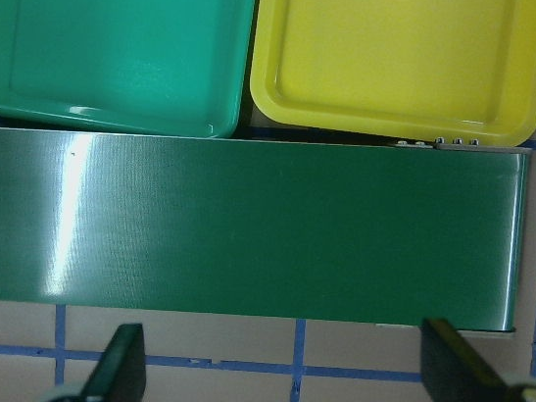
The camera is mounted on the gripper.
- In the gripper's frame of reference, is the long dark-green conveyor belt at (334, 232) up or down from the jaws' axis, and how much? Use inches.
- Down by 0.8 inches.
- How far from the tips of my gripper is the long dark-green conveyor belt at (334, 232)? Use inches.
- Roughly 9.0 inches.
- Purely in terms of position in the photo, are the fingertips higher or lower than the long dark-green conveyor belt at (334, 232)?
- Lower.
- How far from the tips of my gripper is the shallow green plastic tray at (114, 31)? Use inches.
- Roughly 14.5 inches.
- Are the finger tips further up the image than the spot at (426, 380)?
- Yes.
